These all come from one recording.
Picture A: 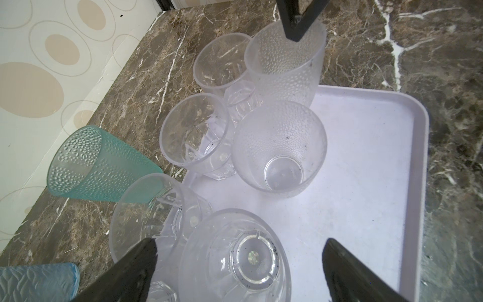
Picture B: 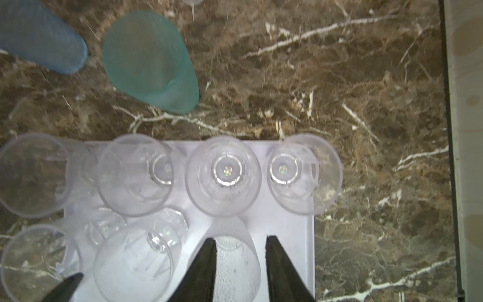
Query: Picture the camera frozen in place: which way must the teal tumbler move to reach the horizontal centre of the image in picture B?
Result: right
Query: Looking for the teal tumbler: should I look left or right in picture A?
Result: left
